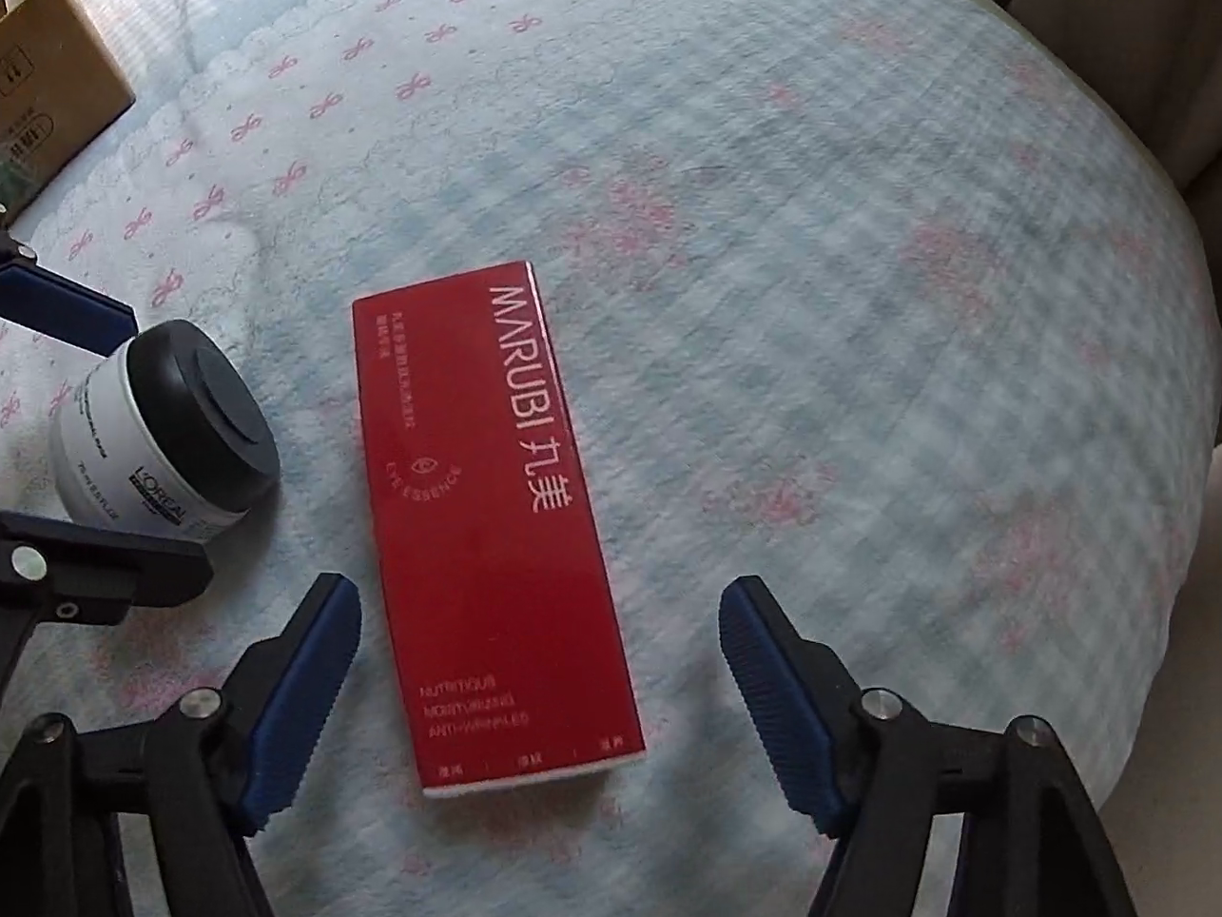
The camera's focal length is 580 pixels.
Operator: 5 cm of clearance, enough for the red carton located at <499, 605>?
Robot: yes
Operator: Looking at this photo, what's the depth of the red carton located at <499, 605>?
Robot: 10 cm
